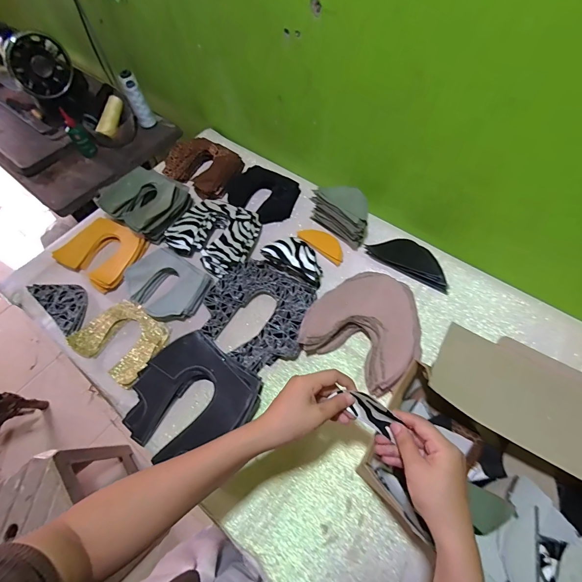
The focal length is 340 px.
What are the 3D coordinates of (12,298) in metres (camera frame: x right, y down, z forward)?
(-0.561, 0.014, 0.683)

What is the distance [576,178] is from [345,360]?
407mm

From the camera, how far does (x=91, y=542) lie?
0.294 meters

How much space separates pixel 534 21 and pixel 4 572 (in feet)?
2.341

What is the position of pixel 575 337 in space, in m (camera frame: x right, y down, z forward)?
(0.469, 0.077, 0.558)

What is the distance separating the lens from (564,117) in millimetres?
420

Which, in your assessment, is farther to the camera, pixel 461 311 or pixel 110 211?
pixel 110 211

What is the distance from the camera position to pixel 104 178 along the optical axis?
0.882 meters

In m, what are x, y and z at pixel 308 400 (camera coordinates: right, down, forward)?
(0.019, 0.121, 0.374)

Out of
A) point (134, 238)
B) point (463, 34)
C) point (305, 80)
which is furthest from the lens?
point (134, 238)

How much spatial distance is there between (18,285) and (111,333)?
256mm

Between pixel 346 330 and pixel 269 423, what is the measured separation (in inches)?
10.36

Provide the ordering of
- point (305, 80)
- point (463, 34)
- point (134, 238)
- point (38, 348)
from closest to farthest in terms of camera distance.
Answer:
point (463, 34) < point (305, 80) < point (134, 238) < point (38, 348)

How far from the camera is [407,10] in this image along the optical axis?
0.428 metres

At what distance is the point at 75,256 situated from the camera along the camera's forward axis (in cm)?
71.0

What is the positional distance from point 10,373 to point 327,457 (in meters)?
1.450

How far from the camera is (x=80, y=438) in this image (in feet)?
3.994

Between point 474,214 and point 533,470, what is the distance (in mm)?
372

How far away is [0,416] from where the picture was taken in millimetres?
1119

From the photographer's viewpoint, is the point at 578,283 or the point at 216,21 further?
the point at 216,21

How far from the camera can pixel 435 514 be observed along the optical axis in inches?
12.33

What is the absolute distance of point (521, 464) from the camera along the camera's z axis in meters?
0.452

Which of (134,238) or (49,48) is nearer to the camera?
(134,238)
